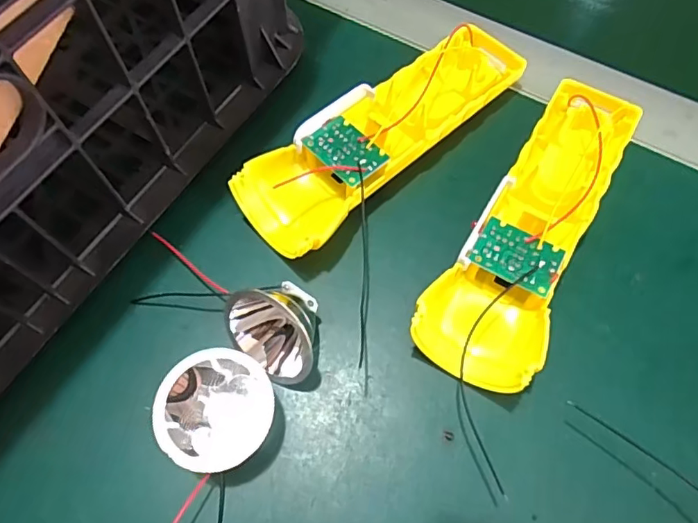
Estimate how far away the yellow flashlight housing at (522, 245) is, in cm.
24.4
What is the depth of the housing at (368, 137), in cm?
26.7
